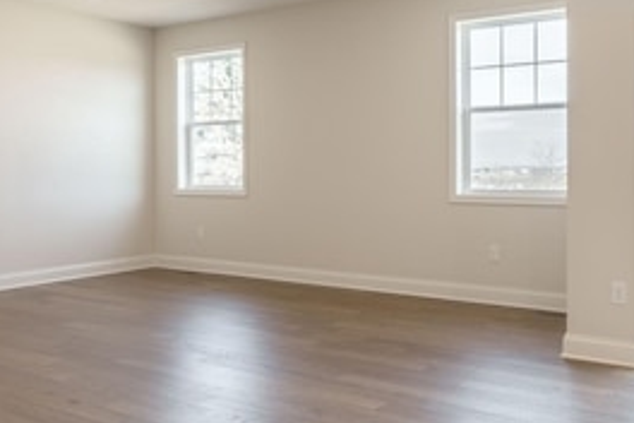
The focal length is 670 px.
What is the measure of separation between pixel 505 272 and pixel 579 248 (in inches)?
62.1

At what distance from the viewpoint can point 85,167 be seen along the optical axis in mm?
7083

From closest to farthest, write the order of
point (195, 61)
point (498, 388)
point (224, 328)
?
point (498, 388) → point (224, 328) → point (195, 61)

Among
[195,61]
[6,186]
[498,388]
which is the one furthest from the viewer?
[195,61]

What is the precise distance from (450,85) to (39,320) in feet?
12.2

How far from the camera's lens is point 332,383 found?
3517 millimetres

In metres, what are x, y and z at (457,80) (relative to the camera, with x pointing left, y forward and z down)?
(-1.19, 5.58, -1.11)

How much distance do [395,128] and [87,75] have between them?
10.9 ft

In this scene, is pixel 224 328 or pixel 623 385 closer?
pixel 623 385

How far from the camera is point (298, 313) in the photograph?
205 inches

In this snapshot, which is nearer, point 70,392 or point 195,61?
point 70,392

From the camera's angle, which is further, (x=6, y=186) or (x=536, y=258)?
(x=6, y=186)

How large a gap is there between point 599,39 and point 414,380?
2193 mm

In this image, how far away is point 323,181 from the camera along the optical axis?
6452 millimetres

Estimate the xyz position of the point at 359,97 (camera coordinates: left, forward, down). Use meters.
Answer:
(-0.40, 6.17, -1.06)

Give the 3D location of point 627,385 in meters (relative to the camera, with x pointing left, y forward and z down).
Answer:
(-1.59, 3.41, 0.88)

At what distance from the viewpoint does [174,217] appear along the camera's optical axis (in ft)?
25.3

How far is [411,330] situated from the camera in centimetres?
464

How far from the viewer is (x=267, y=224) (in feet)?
22.6

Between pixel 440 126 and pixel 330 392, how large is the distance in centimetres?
300

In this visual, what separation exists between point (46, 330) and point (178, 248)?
2.98m

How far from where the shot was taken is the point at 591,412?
304cm

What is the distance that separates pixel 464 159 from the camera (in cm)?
566
